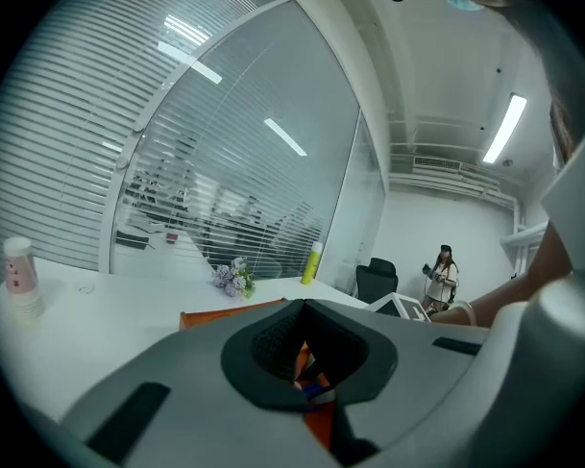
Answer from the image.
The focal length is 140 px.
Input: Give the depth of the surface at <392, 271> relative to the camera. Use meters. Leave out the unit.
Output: 1.28
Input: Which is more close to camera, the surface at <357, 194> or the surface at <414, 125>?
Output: surface at <357, 194>
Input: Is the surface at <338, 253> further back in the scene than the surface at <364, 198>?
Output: nope
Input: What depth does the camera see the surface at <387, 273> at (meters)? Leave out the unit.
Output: 1.28
